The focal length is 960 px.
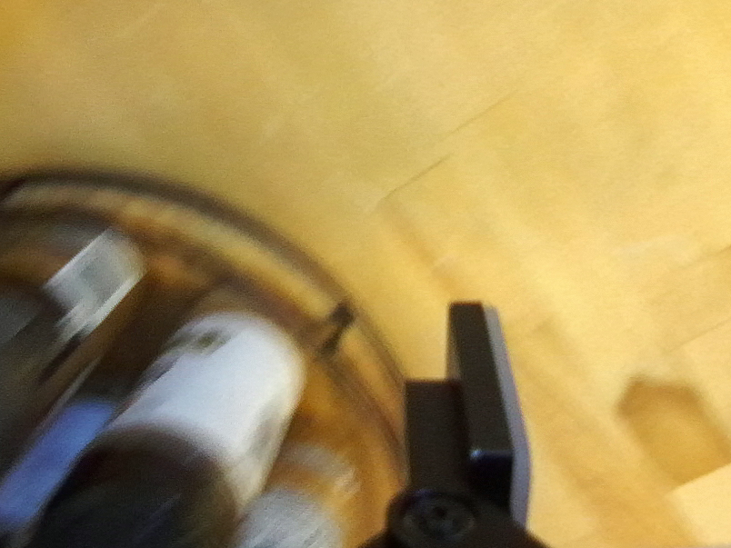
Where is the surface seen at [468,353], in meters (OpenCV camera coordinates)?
(0.014, 0.011, 0.131)

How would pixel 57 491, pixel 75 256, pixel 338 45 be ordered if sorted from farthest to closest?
pixel 338 45
pixel 75 256
pixel 57 491

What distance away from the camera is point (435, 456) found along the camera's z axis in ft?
0.400

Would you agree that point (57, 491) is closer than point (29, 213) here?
Yes

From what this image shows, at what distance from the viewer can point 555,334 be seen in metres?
0.327

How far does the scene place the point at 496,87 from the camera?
297 mm

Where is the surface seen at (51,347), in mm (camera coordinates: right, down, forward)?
(-78, 18, 238)

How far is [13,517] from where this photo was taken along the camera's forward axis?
246 mm

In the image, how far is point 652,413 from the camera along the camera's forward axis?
334 mm

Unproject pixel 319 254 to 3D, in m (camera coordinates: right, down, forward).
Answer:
(-0.016, -0.006, 0.328)

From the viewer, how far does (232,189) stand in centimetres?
32.2

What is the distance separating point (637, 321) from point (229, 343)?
14.0 cm

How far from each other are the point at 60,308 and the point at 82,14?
4.26 inches

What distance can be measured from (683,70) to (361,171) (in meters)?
0.104

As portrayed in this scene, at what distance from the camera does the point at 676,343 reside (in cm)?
32.3

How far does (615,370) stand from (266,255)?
126 millimetres

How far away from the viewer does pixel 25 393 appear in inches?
8.75

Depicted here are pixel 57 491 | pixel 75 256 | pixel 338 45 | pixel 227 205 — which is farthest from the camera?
pixel 227 205

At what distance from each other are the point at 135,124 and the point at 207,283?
0.061 meters

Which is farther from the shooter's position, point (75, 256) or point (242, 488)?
point (75, 256)

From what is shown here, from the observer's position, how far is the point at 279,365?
27.8cm

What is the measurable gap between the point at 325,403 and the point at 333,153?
0.084m

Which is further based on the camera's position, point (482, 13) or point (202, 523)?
point (482, 13)
